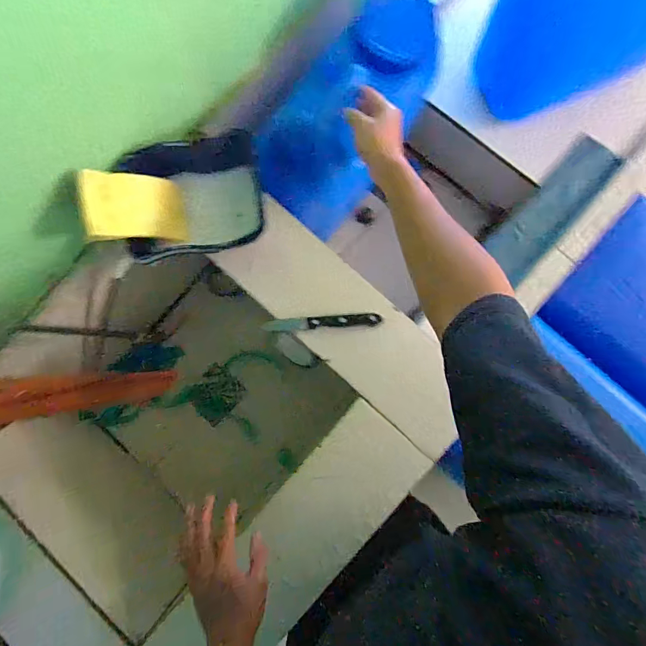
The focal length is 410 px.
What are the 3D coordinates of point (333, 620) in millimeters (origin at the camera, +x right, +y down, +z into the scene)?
(15, 411, 571)

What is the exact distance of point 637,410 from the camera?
83.5 cm

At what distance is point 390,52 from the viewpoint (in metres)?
0.687

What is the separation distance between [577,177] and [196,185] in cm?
68.8

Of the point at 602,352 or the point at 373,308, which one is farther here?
the point at 602,352

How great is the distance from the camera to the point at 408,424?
1.967 ft

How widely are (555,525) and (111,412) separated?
2.800 feet

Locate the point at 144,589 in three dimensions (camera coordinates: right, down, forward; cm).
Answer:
(-36.5, 54.4, 84.7)

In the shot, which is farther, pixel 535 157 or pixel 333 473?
pixel 535 157

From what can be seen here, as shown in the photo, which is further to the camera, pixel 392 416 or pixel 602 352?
pixel 602 352

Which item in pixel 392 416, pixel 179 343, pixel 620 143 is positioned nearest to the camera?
pixel 392 416

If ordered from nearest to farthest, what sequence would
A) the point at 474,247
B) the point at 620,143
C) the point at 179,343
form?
1. the point at 474,247
2. the point at 620,143
3. the point at 179,343

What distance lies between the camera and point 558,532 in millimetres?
439

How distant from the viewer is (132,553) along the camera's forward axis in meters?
0.871

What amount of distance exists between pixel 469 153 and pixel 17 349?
1.015 m

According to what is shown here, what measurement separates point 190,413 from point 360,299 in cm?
59.2

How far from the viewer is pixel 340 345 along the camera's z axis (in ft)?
2.036

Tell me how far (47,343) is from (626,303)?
4.077 ft

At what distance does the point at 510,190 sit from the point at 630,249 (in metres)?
0.296

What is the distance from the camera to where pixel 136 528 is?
891 mm

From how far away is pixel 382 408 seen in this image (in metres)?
0.609

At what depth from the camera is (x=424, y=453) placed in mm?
588

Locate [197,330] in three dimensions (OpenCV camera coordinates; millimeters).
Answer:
(-304, 19, 1004)
